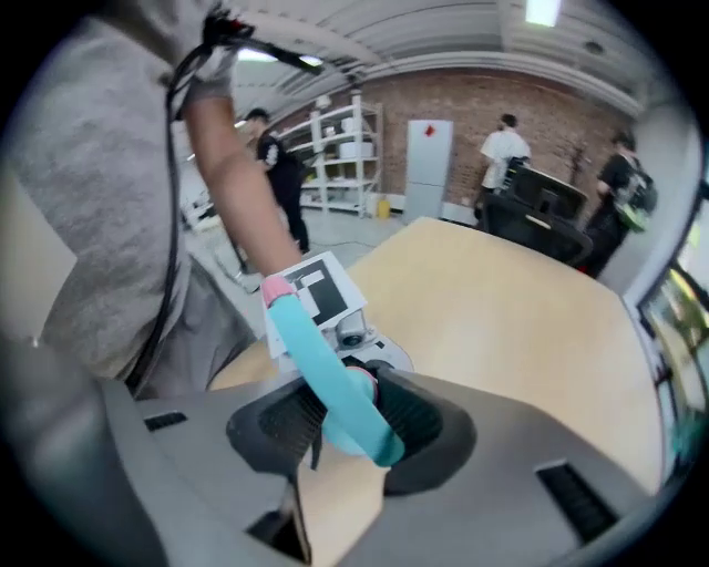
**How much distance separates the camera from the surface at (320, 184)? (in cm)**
I'd say 308.7cm.

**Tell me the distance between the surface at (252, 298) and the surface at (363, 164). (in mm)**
3043mm

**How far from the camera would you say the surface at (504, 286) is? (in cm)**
It's roughly 34.7cm from the lens.

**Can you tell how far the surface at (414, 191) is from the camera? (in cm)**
Its depth is about 211.4cm.

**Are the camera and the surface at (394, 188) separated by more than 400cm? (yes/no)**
No

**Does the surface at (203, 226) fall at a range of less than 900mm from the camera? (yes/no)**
No

